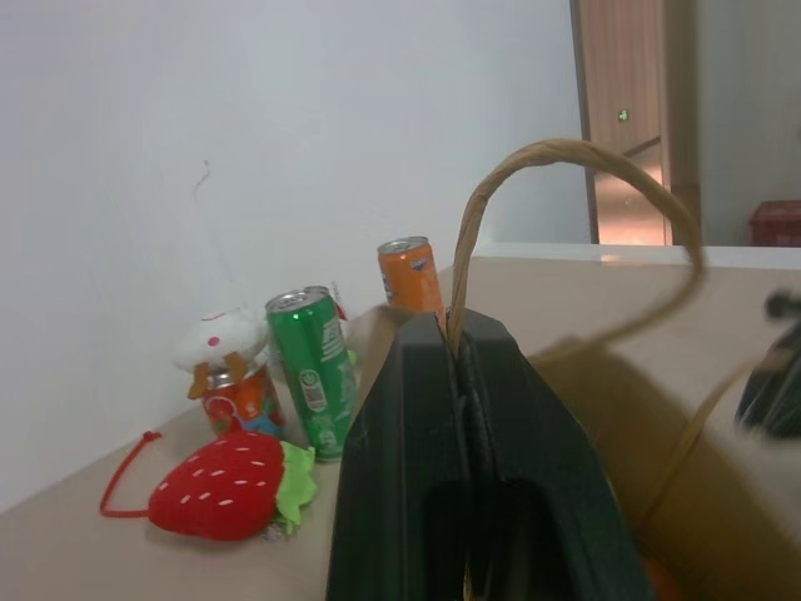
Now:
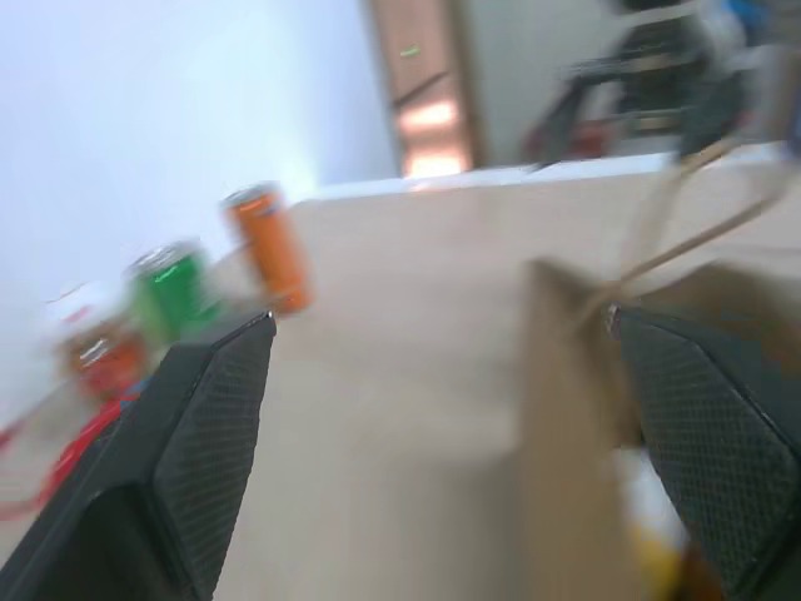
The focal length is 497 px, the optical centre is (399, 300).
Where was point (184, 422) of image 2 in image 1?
on the gripper
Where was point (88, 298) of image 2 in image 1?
[226, 327]
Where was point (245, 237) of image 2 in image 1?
[392, 288]
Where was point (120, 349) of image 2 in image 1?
[243, 383]
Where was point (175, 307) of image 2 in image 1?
[298, 351]
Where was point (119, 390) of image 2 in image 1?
[235, 423]
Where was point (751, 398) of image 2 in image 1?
on the gripper
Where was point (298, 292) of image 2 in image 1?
hidden
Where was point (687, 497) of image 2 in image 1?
on the gripper
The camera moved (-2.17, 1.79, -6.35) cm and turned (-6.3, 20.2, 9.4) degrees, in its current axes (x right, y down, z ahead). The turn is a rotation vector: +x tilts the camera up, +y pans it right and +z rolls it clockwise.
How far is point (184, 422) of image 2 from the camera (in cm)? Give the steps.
Same point in image 1: it moves with the camera, so can't triangulate
Estimated depth ≈ 6.3 cm
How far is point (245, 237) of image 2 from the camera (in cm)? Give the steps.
Same point in image 1: (392, 288)
Lens distortion: small
Corrected for the turn = (392, 288) rotated by (6.3, -20.2, -9.4) degrees = (201, 246)
Shift in x = 201 − 245 = -44 px
Pixels from centre = 201 − 399 = -198 px
Depth = (focal length × move right − pixels from centre × move ahead) ÷ shift = (497 × (-2.17) − (-198) × (-6.35)) ÷ (-44) = (-1078.49 − 1257.3) ÷ (-44) = -2335.79 ÷ (-44) = 53.1 cm
